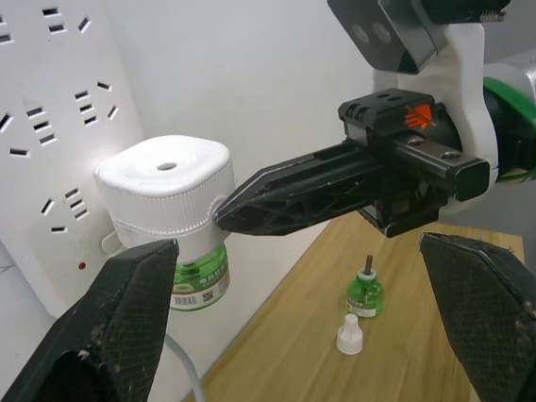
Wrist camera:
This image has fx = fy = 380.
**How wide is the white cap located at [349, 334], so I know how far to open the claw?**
The white cap located at [349, 334]: about 1.0 inches.

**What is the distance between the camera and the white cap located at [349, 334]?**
15.4 inches.

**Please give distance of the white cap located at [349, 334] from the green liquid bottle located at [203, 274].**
It comes to 10.3 inches.

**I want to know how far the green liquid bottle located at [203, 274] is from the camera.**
I'd estimate 6.9 inches.

